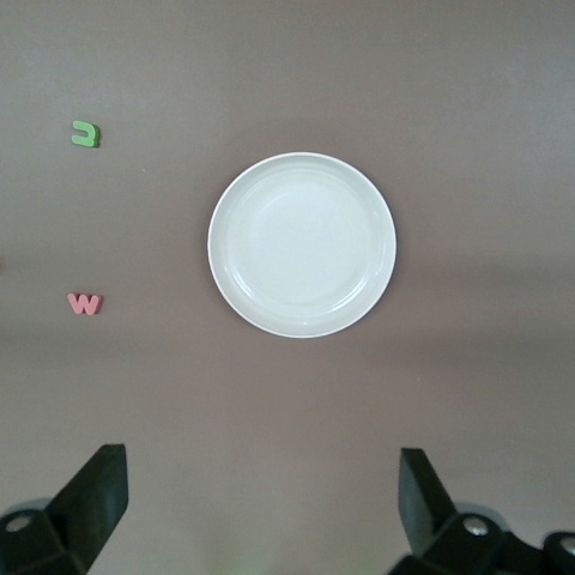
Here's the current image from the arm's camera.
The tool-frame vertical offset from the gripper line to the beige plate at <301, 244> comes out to 6.8 centimeters up.
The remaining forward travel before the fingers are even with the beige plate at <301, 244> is 35.6 centimeters.
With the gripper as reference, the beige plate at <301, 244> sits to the right.
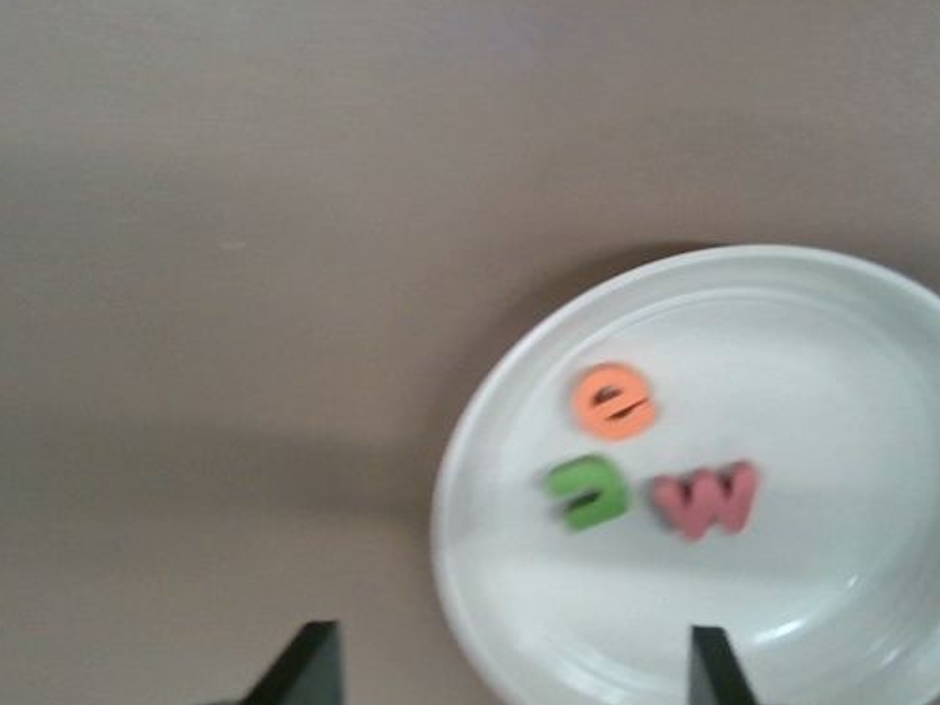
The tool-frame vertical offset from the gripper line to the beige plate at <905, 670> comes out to 5.6 centimeters down.
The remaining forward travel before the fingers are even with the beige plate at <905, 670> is 9.7 centimeters.
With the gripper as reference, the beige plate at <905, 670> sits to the right.
